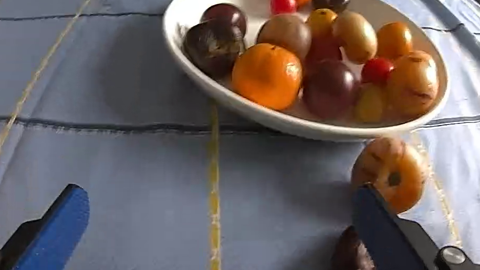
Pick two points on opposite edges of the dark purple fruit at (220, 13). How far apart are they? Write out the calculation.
Physical size ≈ 3.5 cm
Edge pixels: (207, 9), (246, 22)
Size in pixels = √((246 − 207)² + (22 − 9)²) = 41 px
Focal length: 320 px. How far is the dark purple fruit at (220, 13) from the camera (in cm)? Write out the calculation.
Distance = focal length × physical size ÷ size in pixels = 320 × 3.5 ÷ 41 = 27.3 cm
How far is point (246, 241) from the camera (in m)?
0.162
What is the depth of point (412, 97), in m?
0.197
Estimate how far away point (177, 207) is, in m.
0.176
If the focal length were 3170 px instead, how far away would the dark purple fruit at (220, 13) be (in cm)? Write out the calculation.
Distance = focal length × physical size ÷ size in pixels = 3170 × 3.5 ÷ 41 = 270.6 cm
